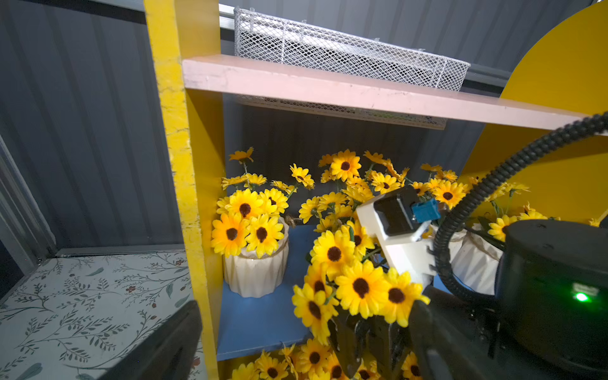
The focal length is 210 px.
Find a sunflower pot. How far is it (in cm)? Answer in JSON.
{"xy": [252, 275], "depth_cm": 26.6}
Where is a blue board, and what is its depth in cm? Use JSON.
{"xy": [260, 323], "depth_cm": 26.3}
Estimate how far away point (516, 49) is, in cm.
49.4
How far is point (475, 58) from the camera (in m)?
0.485
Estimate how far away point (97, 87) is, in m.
0.374
